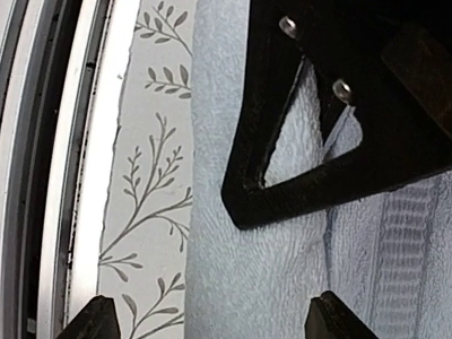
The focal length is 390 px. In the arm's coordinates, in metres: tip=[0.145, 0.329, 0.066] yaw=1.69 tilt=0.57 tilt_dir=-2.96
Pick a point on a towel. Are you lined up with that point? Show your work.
Towel: pixel (425, 259)
Where the gripper would land: (214, 291)
Error right in the image ≈ 0.086 m
Error up in the image ≈ -0.002 m
Image right, in the arm's axes = (cos(yaw), sin(yaw)) = (cos(1.69), sin(1.69)) = (-0.119, 0.993)
Image up, in the arm's axes = (-sin(yaw), cos(yaw)) = (-0.993, -0.119)
Move = error right × image right + error up × image up = 0.086 × (-0.119, 0.993) + (-0.002) × (-0.993, -0.119) = (-0.008, 0.086) m
Goal = tip + move = (0.145, 0.329) + (-0.008, 0.086) = (0.137, 0.415) m
Length of the move = √((-0.008)² + 0.086²) = 0.086 m
Lined up (within 0.02 m)? 0.086 ≥ 0.02, so no
